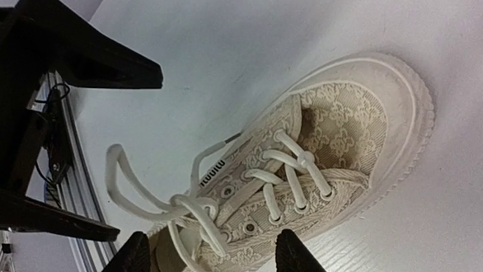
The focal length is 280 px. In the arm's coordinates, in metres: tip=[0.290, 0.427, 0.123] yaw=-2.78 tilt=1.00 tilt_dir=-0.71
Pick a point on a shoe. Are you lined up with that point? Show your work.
Shoe: pixel (346, 133)
Going straight down, the gripper lands at: (290, 225)
Offset right in the picture ≈ 0.033 m
Offset up in the picture ≈ 0.052 m
Picture right, in the arm's axes = (cos(yaw), sin(yaw)) = (cos(-2.78), sin(-2.78)) = (-0.935, -0.354)
Picture up, in the arm's axes = (-sin(yaw), cos(yaw)) = (0.354, -0.935)
Move = offset right * picture right + offset up * picture up = 0.033 * (-0.935, -0.354) + 0.052 * (0.354, -0.935) = (-0.012, -0.060) m
Goal = tip + move = (0.290, 0.427) + (-0.012, -0.060) = (0.278, 0.367) m
Length of the move = sqrt((-0.012)^2 + (-0.060)^2) = 0.061 m
Lined up (within 0.02 m)? 0.061 >= 0.02, so no
